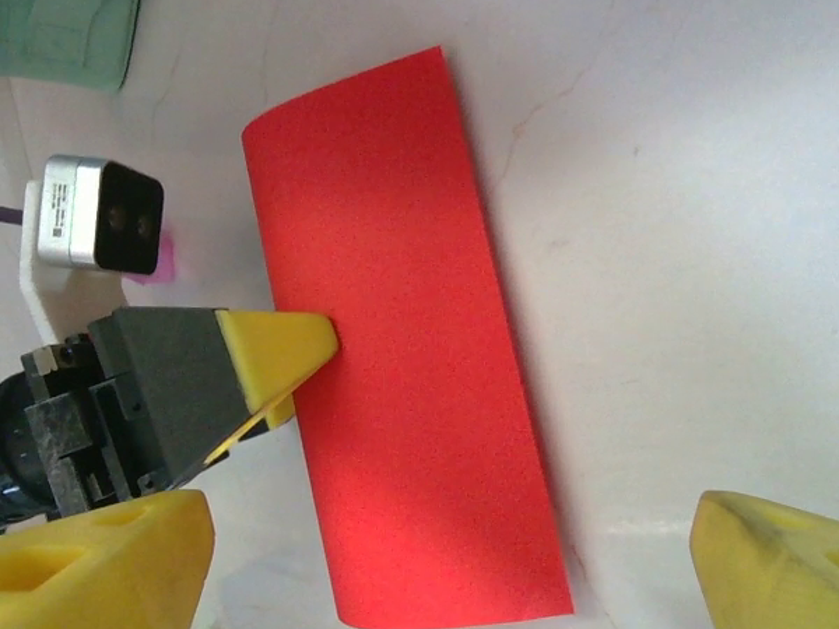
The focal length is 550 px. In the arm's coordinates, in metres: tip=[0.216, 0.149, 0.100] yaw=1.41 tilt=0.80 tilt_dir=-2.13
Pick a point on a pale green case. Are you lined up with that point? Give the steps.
Pale green case: at (62, 31)
Where the gripper would land if it went straight down: (667, 398)
Offset right in the picture ≈ -0.393 m
Offset up in the picture ≈ 0.172 m
Picture right, in the arm's axes = (cos(yaw), sin(yaw)) = (cos(1.41), sin(1.41)) = (0.160, 0.987)
Picture up, in the arm's axes = (-sin(yaw), cos(yaw)) = (-0.987, 0.160)
Move = offset right × picture right + offset up × picture up = -0.393 × (0.160, 0.987) + 0.172 × (-0.987, 0.160) = (-0.233, -0.360) m
Goal = tip + move = (0.216, 0.149) + (-0.233, -0.360) = (-0.017, -0.211) m
Distance to move = √((-0.233)² + (-0.360)²) = 0.429 m
Lined up (within 0.02 m)? 0.429 ≥ 0.02, so no
